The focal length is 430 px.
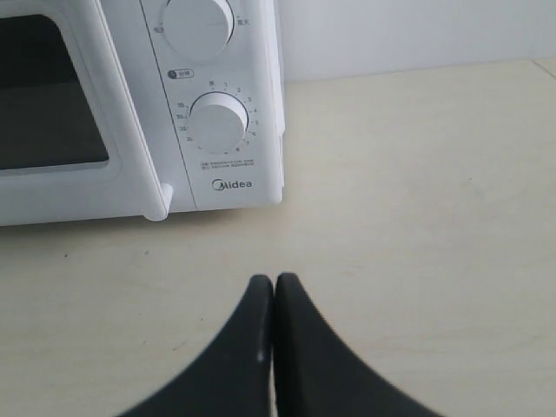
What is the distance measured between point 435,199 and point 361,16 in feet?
1.063

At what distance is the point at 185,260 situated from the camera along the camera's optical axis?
14.88 inches

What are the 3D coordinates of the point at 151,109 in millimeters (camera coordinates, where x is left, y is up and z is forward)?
(98, 63, 339)

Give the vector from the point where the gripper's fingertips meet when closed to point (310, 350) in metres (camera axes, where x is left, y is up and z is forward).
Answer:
(-0.007, 0.003, -0.042)

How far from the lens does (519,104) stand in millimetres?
545

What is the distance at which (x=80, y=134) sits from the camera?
352 millimetres

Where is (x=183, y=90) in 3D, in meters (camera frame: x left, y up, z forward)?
(0.070, 0.075, 0.324)

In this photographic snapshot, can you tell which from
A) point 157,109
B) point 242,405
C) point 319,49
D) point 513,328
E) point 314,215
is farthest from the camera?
point 319,49

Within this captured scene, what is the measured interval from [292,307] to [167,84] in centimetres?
26.4

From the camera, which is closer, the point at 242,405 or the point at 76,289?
the point at 242,405

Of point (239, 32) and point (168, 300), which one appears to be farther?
point (168, 300)

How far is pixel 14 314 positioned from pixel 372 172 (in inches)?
13.91

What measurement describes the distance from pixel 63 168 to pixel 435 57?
535mm

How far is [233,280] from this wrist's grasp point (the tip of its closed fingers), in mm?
240

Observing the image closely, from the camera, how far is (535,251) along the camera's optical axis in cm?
34.5

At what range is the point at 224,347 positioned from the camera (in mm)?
79

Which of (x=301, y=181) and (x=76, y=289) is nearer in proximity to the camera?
(x=76, y=289)

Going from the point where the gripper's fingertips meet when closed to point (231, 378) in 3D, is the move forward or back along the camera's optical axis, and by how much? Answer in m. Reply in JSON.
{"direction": "back", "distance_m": 0.052}

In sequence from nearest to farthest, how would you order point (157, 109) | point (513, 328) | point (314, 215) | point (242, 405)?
point (242, 405)
point (513, 328)
point (157, 109)
point (314, 215)

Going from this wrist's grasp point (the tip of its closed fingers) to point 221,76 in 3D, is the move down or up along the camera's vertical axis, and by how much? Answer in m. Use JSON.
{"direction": "up", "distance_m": 0.115}

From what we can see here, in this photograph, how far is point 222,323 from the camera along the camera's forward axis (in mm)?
319

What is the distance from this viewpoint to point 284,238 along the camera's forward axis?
0.388m

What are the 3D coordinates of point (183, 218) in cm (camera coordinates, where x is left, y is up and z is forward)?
(9.2, -2.9, 42.6)

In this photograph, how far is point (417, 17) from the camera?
610 mm

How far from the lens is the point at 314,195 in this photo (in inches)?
17.12

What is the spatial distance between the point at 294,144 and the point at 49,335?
0.321 meters

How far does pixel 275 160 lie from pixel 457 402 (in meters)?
0.218
